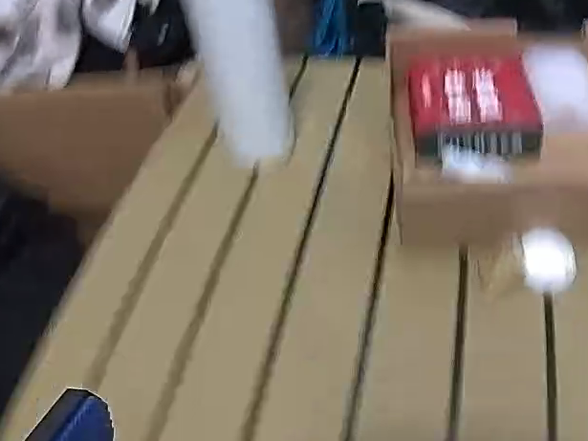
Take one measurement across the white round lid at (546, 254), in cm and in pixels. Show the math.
Real size: about 4.6 cm
Edges: (544, 229), (551, 296)
Size in the image = sqrt((551 - 544)^2 + (296 - 229)^2) = 67 px
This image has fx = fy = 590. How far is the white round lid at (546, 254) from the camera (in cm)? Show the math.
Depth = focal length * real size / size in the image = 590 * 4.6 / 67 = 40.5 cm
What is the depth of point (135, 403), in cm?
34.6
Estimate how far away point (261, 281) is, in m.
0.408
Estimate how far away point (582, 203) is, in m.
0.372
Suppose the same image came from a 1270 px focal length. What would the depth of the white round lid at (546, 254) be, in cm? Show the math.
Depth = focal length * real size / size in the image = 1270 * 4.6 / 67 = 87.2 cm
